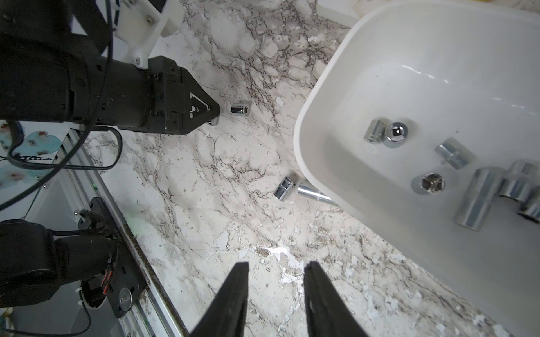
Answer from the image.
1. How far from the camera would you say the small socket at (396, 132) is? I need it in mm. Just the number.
179
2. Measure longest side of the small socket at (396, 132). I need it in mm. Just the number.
27
